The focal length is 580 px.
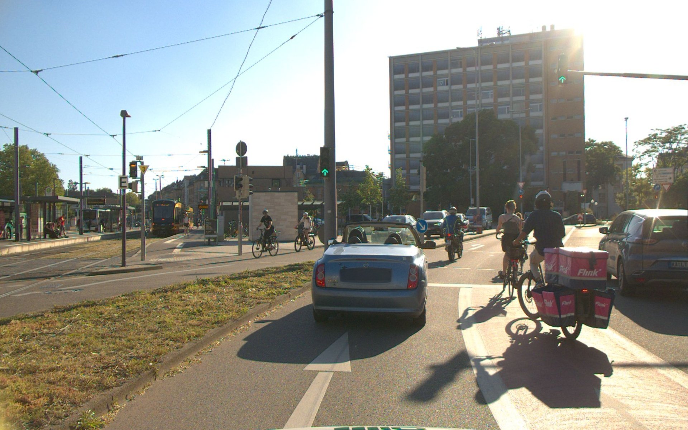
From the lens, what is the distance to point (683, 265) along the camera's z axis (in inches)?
409

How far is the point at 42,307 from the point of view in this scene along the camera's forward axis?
33.2 feet

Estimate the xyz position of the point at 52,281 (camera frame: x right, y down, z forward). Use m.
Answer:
(-7.81, 1.74, 15.19)

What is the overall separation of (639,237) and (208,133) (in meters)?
32.3

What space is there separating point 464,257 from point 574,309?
539 inches

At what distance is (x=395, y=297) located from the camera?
757 centimetres

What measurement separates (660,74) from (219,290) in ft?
46.0

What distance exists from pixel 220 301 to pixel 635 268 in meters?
7.55

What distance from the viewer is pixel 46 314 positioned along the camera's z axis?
8471mm

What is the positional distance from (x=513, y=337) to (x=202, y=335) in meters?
3.90

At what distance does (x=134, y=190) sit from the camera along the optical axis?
21.2m

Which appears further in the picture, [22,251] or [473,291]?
[22,251]

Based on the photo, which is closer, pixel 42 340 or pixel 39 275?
pixel 42 340

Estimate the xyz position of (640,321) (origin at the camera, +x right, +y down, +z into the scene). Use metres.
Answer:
(4.33, 1.56, 8.60)

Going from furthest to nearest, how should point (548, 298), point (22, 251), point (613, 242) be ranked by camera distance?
1. point (22, 251)
2. point (613, 242)
3. point (548, 298)

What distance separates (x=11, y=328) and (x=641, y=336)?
7.96 metres

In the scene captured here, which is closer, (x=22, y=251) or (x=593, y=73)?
(x=593, y=73)

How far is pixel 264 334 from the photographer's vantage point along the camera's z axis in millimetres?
7468

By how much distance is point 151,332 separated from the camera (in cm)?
694

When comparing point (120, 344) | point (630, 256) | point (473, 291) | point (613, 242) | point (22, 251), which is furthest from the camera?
point (22, 251)

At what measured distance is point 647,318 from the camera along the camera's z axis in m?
8.90

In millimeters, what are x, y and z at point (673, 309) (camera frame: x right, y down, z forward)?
(5455, 1569, 9743)

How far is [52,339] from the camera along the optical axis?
6562 mm
